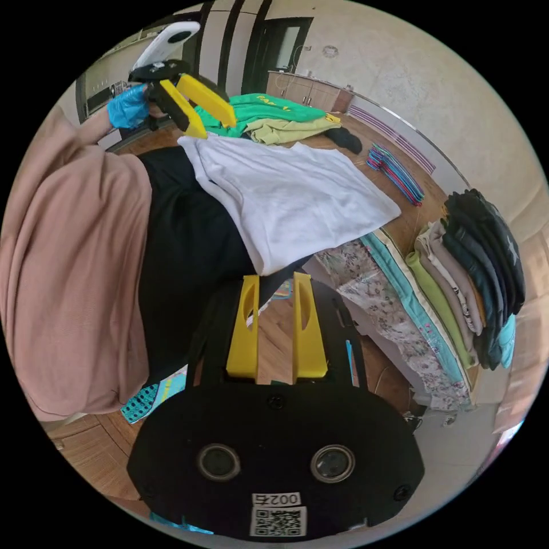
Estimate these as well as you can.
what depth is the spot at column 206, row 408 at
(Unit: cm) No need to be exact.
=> 4
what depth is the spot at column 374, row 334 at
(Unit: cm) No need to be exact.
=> 81
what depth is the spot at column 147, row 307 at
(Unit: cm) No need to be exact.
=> 11
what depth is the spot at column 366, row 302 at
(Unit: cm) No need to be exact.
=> 62
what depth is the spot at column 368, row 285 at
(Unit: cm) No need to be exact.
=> 55
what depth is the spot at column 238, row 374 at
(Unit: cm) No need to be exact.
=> 6
